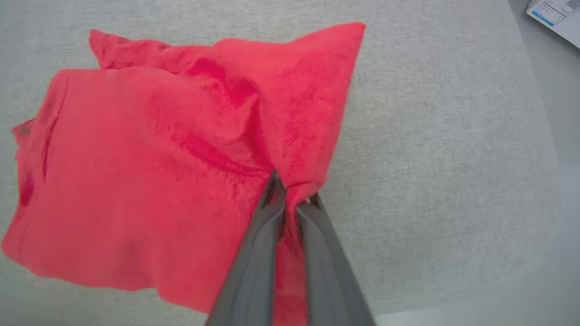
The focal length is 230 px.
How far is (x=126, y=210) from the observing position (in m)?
0.154

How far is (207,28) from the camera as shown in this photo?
184mm

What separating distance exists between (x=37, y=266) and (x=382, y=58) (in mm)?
316

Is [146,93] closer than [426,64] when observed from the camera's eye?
Yes

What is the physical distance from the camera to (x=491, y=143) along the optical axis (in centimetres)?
17.6

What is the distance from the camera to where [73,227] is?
15.6cm

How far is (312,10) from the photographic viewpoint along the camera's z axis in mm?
188

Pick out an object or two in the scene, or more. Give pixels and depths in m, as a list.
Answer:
- garment (132, 181): 0.155 m

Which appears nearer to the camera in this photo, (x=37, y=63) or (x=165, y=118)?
(x=165, y=118)

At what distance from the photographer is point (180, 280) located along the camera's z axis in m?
0.150

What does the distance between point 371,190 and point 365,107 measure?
0.211 feet

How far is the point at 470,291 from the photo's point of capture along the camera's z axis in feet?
0.553

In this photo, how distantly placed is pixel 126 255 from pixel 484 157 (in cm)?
27.9

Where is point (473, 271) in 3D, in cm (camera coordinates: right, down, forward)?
(14.1, 8.3, 16.9)

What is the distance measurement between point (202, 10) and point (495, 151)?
0.266m

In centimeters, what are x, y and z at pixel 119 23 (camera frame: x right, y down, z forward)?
(-14.7, -12.1, 18.6)

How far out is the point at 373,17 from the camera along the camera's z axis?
0.189 metres

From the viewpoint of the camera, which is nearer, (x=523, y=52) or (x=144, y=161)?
(x=144, y=161)
